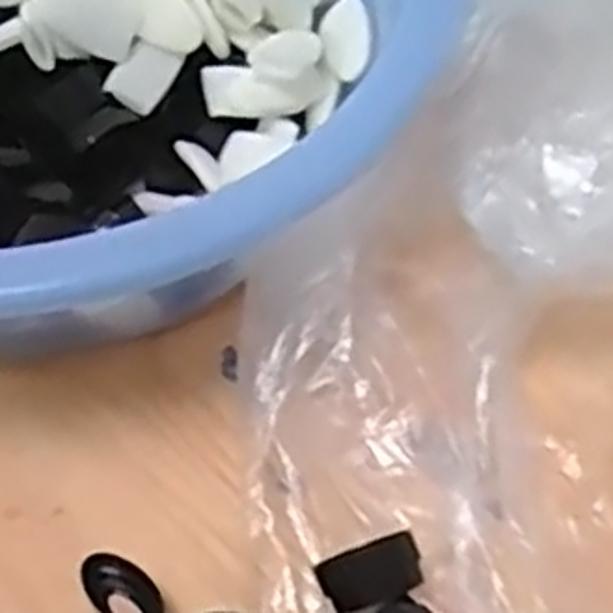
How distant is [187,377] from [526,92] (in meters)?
0.167

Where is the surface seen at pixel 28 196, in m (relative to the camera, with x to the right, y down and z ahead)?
(-0.114, -0.045, 0.456)

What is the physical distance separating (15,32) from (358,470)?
235 millimetres

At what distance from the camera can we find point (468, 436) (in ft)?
1.301

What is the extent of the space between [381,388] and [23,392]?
0.139m

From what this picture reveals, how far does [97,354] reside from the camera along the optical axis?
43.9cm

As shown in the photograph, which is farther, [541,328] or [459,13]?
[541,328]

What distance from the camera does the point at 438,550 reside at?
0.390m

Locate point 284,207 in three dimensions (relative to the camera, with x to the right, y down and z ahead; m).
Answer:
(-0.008, -0.032, 0.367)

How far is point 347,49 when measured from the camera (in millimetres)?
480

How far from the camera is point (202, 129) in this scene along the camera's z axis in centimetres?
48.5

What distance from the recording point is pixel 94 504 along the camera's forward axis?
15.80 inches

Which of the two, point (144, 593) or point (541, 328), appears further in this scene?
point (541, 328)

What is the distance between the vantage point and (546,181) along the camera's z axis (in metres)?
0.424

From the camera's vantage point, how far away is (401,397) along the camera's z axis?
1.363 ft

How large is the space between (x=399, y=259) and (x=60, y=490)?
15.4 cm

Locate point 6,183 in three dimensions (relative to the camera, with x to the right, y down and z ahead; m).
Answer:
(-0.123, -0.050, 0.453)

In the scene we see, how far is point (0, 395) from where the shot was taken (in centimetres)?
43.1

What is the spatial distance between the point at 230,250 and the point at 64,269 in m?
0.052

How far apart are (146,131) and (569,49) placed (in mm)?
172
